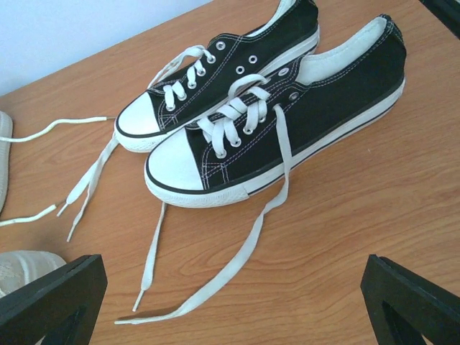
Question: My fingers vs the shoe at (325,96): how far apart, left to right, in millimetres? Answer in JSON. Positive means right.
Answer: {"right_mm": 78}

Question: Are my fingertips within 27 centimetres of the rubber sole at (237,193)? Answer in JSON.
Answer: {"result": true}

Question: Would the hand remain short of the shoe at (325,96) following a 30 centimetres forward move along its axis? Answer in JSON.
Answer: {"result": false}

